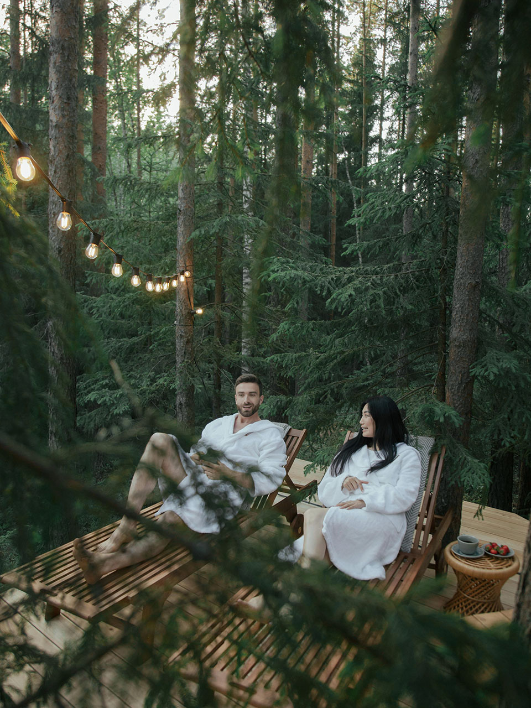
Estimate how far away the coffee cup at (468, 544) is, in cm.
283.8
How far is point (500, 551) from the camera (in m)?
2.85
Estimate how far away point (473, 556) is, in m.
2.85
